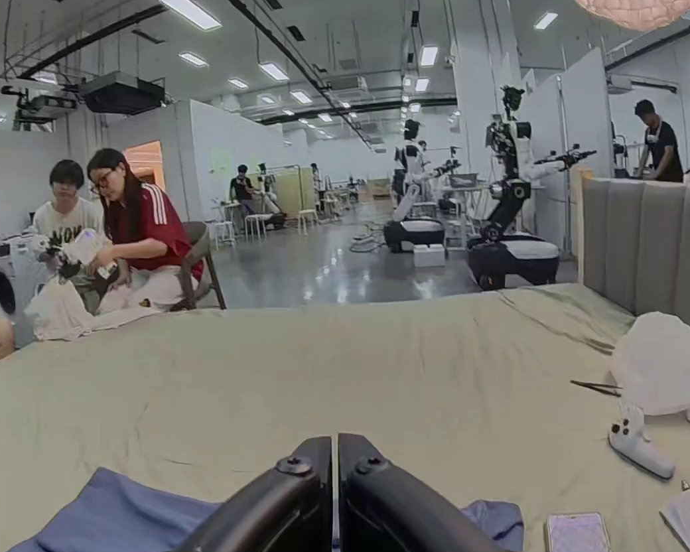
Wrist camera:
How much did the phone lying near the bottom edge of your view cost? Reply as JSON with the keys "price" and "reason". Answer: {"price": null, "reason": "I can't tell what the phone cost from the photo."}
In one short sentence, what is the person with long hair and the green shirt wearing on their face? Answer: The person with long hair is wearing glasses, but their shirt is red, not green.
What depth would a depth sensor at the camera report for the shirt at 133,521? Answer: about 15.0 in
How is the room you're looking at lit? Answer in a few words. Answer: Brightly, by ceiling lights
